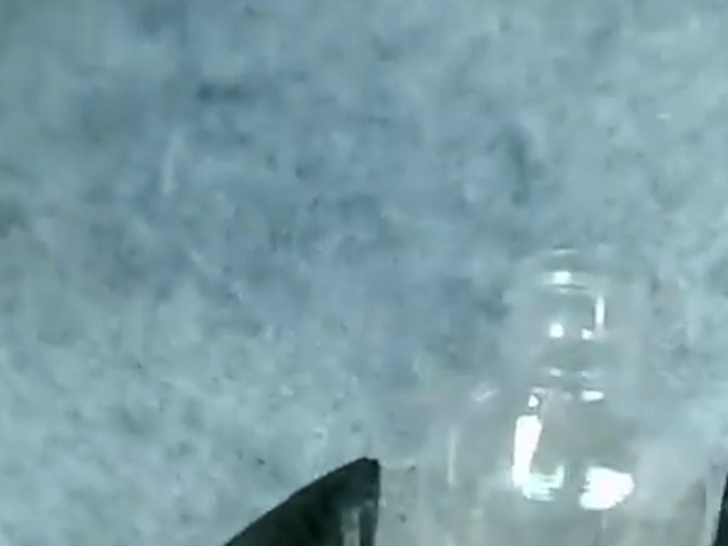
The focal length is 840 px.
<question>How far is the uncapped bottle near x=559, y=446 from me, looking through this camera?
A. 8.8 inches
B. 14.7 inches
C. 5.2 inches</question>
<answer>C</answer>
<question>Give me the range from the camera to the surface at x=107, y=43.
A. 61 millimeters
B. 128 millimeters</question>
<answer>B</answer>
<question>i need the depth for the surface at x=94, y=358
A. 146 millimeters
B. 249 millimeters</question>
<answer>A</answer>
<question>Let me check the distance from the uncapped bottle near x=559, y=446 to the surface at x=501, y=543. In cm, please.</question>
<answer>2.1 centimeters.</answer>
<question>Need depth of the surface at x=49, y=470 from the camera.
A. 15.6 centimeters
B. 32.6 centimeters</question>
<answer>A</answer>
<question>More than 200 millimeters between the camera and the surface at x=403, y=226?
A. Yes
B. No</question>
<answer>B</answer>
